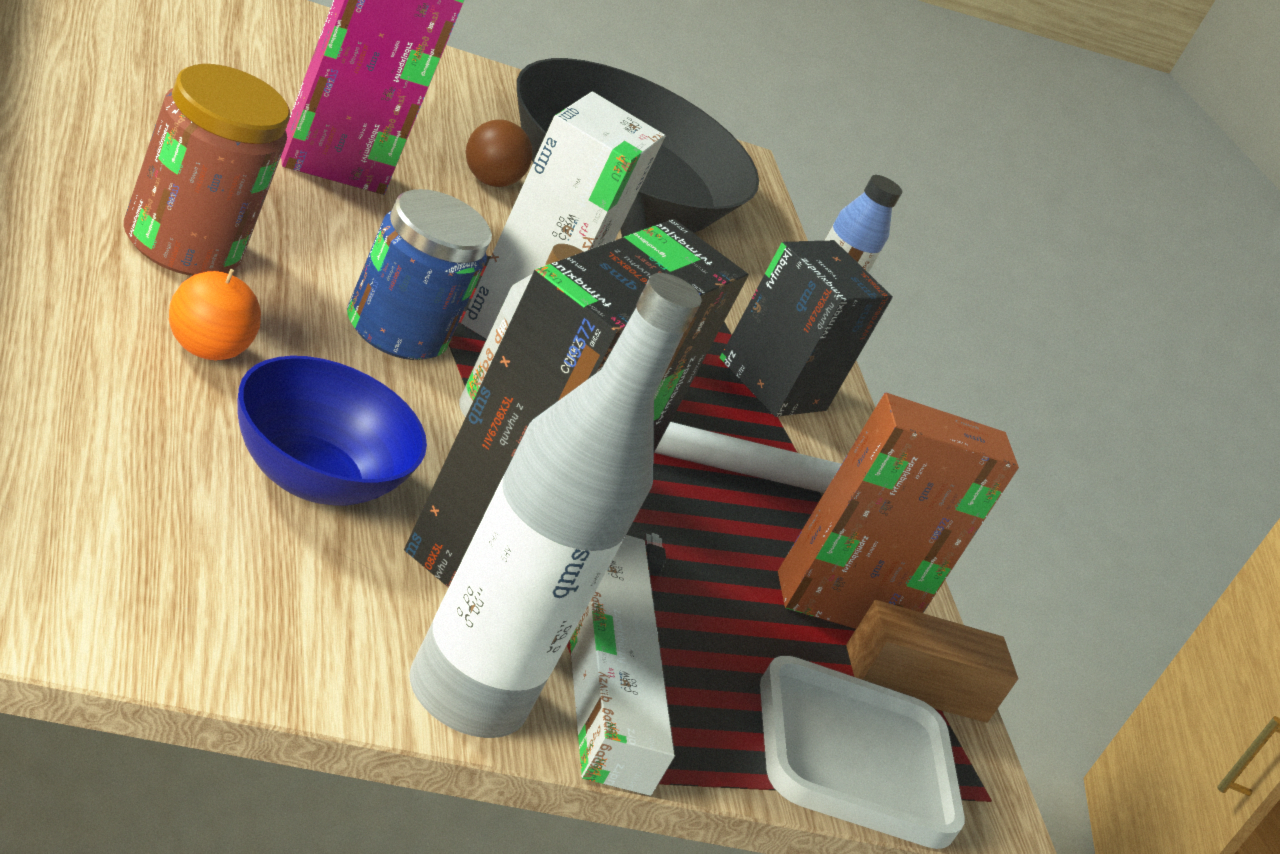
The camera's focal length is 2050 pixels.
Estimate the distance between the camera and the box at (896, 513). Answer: Around 4.6 feet.
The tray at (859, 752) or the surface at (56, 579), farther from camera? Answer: My answer is the tray at (859, 752).
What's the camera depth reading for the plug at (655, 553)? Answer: About 4.6 feet.
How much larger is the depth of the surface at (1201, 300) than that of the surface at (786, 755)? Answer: About 9.6 feet.
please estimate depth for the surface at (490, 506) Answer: About 3.8 feet.
